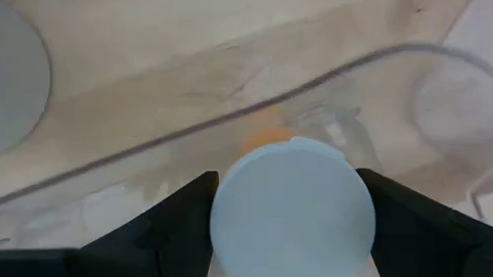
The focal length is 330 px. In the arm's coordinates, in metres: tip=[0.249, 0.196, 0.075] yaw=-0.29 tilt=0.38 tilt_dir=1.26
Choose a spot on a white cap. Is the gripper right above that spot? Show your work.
White cap: at (294, 218)
Where the gripper would land: (285, 184)
Error right in the picture ≈ 0.000 m
Error up in the picture ≈ -0.005 m
Picture right, in the arm's axes = (cos(yaw), sin(yaw)) = (cos(-0.29), sin(-0.29)) = (0.958, -0.286)
Picture up, in the arm's axes = (-sin(yaw), cos(yaw)) = (0.286, 0.958)
Move = error right × picture right + error up × picture up = 0.000 × (0.958, -0.286) + (-0.005) × (0.286, 0.958) = (-0.001, -0.005) m
New position = tip + move = (0.249, 0.196) + (-0.001, -0.005) = (0.248, 0.191) m
Distance to move = √((-0.001)² + (-0.005)²) = 0.005 m
Lined up (within 0.02 m)? 0.005 < 0.02, so yes
